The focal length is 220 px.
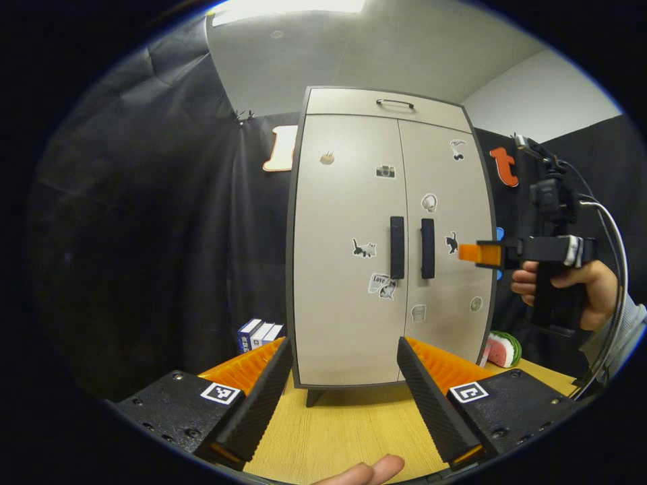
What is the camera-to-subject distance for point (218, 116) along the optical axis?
66.3cm

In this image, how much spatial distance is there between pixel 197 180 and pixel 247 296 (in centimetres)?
58.1

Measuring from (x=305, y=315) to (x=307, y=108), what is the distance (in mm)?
591

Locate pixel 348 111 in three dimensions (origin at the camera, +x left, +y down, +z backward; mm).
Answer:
(-58, -396, -472)

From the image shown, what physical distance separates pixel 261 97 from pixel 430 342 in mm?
2026

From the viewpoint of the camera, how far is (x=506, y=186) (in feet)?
2.615

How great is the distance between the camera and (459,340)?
419 mm

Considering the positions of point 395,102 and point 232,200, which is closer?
point 395,102

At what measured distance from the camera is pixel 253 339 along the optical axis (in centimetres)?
51.7

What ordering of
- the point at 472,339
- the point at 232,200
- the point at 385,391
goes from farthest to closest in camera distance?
the point at 232,200 → the point at 385,391 → the point at 472,339

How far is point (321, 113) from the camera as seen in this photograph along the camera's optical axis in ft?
1.555

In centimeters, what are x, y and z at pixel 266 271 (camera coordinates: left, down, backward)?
(24.8, 14.3, -90.4)

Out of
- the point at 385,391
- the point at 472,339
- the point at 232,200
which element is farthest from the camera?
the point at 232,200

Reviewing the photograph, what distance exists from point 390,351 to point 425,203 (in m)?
0.401

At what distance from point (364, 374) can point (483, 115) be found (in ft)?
6.350

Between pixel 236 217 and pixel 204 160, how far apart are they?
330 millimetres

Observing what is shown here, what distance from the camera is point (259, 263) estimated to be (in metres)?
0.904

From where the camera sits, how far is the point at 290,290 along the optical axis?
17.17 inches

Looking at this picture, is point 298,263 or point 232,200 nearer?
point 298,263

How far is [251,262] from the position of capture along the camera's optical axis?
2.962 ft

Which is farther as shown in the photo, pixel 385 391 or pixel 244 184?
pixel 244 184

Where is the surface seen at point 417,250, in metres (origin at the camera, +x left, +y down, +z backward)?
(-0.204, 0.019, -0.437)

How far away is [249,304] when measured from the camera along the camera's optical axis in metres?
0.891
